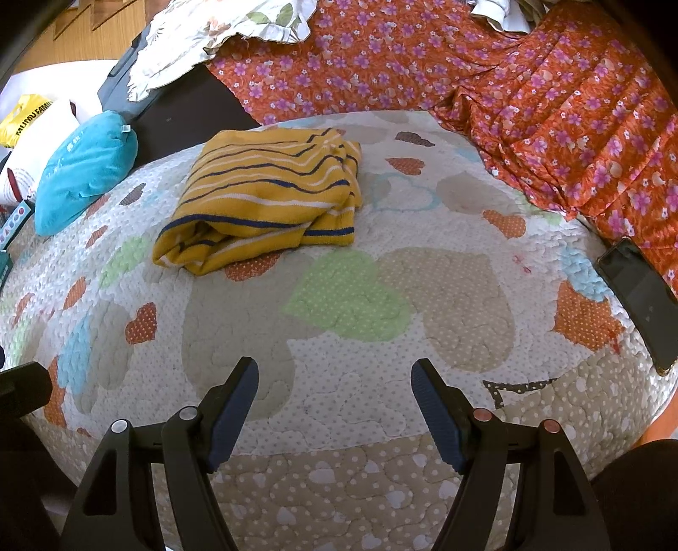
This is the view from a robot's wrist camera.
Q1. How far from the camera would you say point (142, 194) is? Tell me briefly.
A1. Point (142, 194) is at a depth of 38.2 cm.

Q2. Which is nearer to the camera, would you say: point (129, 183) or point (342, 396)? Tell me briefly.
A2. Between point (129, 183) and point (342, 396), the one closer to the camera is point (342, 396).

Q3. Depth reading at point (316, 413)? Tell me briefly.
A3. The z-distance from the camera to point (316, 413) is 14.1 cm.

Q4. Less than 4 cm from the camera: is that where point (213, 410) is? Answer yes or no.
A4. no

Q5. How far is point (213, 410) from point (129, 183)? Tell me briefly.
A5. The estimated distance from point (129, 183) to point (213, 410) is 64.9 cm.

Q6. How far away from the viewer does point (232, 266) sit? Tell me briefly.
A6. The range from the camera to point (232, 266) is 22.6 cm.

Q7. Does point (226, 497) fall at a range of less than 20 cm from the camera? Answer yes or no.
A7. yes

